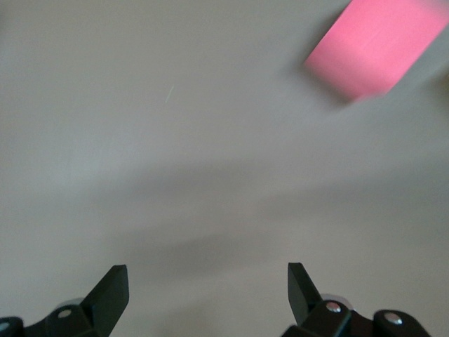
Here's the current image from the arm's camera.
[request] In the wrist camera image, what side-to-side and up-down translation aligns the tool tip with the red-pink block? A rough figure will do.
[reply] 0.12 metres to the right; 0.15 metres up.
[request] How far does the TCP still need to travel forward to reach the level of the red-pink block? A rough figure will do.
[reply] Approximately 0.05 metres.
